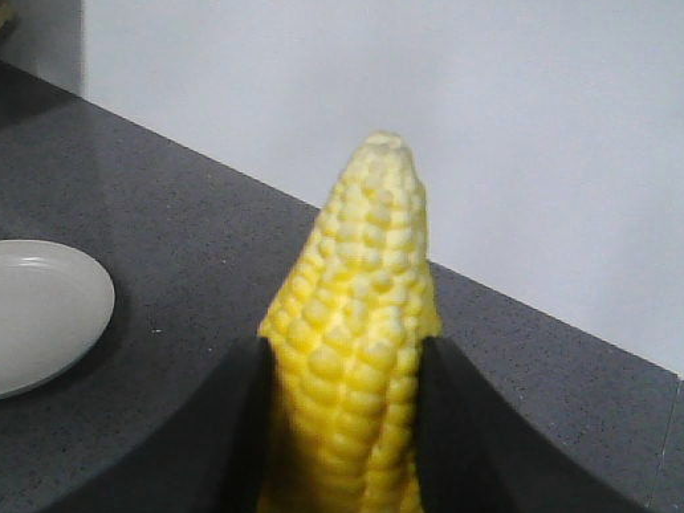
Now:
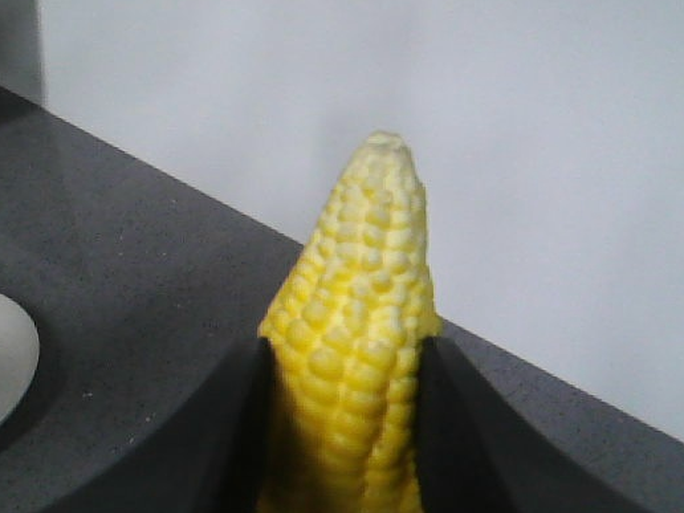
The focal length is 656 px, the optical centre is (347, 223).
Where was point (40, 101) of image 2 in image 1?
[80, 92]
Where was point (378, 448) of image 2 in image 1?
on the gripper
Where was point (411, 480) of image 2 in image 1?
moved
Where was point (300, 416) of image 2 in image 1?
on the gripper
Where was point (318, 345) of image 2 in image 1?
moved
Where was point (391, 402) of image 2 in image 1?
on the gripper
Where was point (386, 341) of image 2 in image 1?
moved
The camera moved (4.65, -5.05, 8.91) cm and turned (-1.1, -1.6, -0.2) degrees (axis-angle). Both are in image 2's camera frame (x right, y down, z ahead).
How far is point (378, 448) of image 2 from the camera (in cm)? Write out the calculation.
Same point in image 1: it moves with the camera, so can't triangulate
Depth: about 8.1 cm
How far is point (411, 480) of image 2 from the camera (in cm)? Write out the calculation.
Same point in image 1: it moved, so can't triangulate
Depth: about 11.4 cm
